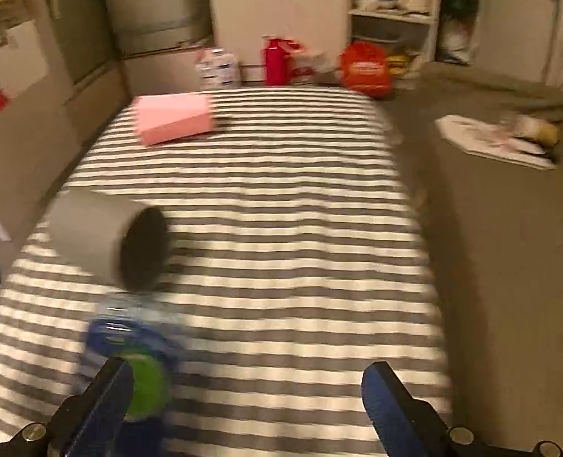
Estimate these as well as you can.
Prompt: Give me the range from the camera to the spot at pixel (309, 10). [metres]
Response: 1.527 m, roughly.

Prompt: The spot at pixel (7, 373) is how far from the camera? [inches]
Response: Somewhere near 7.9 in.

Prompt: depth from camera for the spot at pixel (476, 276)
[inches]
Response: Looks like 20.9 in.

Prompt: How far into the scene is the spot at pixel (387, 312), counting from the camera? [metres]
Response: 0.241 m, roughly.

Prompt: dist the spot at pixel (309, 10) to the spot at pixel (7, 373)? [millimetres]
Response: About 1862 mm.

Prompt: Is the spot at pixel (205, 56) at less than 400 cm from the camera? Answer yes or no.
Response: yes

